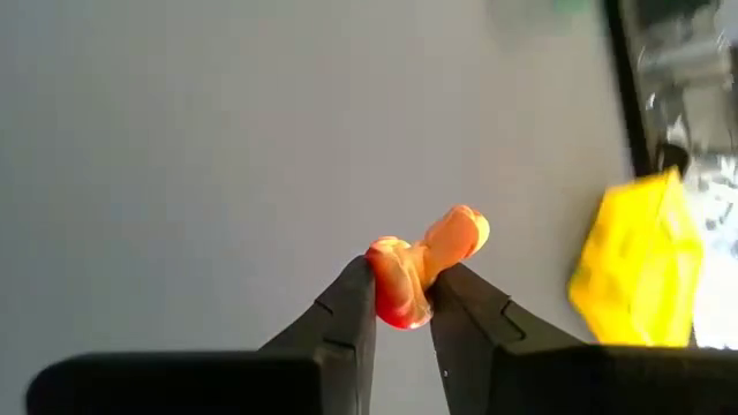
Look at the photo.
The image puts point (x=167, y=125) at a depth of 16.4 centimeters.
Looking through the camera, point (x=466, y=90) is about 26.7 centimeters away.
Given point (x=309, y=330) and point (x=226, y=121), the farther one from the lens is point (x=226, y=121).
